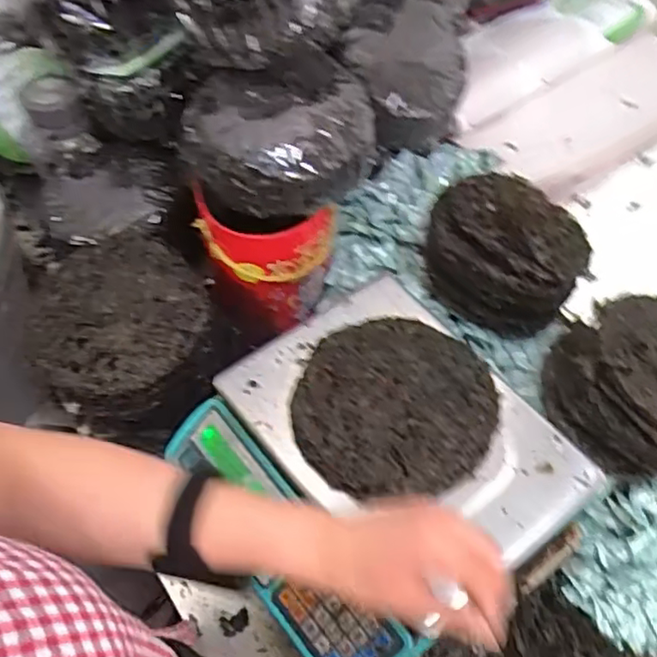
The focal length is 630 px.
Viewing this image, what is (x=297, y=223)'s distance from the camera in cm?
73.2

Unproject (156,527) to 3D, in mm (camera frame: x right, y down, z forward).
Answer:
(-109, 129, 399)

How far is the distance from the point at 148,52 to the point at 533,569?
30.59 inches

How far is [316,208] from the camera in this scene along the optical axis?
722mm

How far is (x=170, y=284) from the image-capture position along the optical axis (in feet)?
2.44

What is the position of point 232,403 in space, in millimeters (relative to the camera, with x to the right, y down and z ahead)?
(-93, 77, 626)

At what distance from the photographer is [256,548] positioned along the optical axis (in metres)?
0.40

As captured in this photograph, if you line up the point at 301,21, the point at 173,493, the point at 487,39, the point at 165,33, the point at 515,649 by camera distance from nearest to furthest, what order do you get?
the point at 173,493 < the point at 515,649 < the point at 301,21 < the point at 165,33 < the point at 487,39

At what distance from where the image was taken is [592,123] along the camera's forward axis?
41.68 inches

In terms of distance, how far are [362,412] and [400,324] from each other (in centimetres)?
11.2

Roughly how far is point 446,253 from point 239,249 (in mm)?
237

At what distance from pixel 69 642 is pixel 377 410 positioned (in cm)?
39.0

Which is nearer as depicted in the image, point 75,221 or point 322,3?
point 322,3

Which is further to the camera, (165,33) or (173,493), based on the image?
(165,33)

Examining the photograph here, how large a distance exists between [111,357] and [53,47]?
0.45 metres

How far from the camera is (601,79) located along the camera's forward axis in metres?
1.10

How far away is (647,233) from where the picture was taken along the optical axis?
0.94 m

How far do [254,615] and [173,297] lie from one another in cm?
36.3

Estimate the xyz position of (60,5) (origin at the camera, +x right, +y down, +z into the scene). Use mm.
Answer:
(-314, -376, 834)

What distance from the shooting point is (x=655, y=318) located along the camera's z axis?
67.7 centimetres

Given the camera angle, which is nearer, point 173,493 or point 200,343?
point 173,493

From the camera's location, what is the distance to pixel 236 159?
67.5 cm

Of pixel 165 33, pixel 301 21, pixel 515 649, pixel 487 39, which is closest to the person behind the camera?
pixel 515 649
